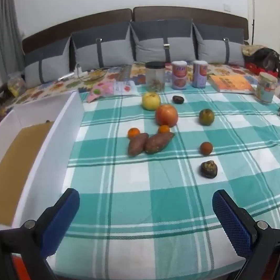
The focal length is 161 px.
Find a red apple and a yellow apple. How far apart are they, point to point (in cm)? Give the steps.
Red apple: at (167, 115), depth ≈ 43.6 cm
Yellow apple: at (151, 101), depth ≈ 51.7 cm
Offset across the image ≈ 7.4 cm
Depth offset = 51.7 − 43.6 = 8.1 cm
Total distance = √(offset across the image² + depth offset²) = √(7.4² + 8.1²) = 11.0 cm
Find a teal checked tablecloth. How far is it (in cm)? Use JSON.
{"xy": [173, 206], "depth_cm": 28.2}
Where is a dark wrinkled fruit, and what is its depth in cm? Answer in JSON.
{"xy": [209, 169], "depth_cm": 31.2}
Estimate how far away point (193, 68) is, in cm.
63.1
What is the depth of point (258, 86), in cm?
54.4
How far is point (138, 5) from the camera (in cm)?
114.5
